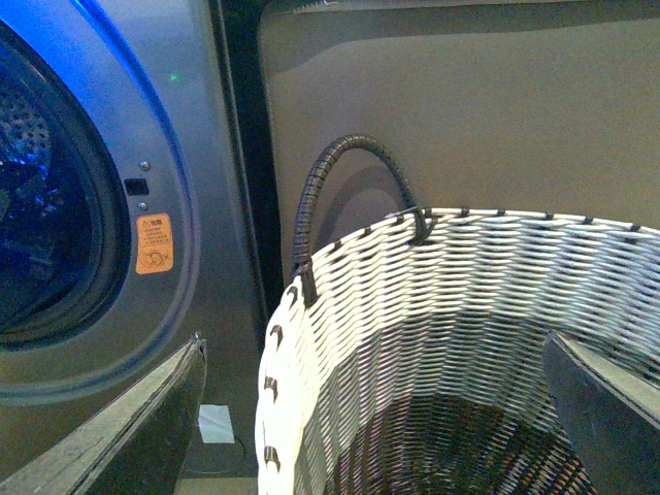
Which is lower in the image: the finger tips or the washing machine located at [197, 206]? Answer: The finger tips.
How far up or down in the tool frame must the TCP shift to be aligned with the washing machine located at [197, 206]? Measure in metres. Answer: Down 0.08 m.
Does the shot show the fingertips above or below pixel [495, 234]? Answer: Below.
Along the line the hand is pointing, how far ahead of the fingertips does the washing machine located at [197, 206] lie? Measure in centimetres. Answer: Roughly 26 cm.
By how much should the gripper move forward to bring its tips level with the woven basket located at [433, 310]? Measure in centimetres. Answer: Roughly 27 cm.
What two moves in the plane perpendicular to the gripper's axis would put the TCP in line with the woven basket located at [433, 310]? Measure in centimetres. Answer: Right 10 cm and down 20 cm.
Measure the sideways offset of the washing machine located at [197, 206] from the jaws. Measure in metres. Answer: Left 0.13 m.
